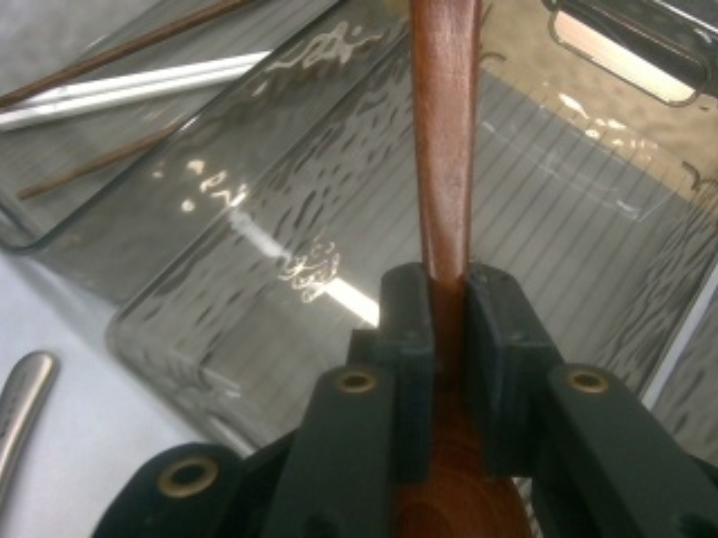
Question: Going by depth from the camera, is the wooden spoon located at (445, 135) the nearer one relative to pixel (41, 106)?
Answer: yes

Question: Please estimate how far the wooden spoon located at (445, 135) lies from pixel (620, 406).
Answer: 2.1 inches

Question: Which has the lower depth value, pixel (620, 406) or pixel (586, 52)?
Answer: pixel (620, 406)

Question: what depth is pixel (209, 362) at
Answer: 9.3 inches

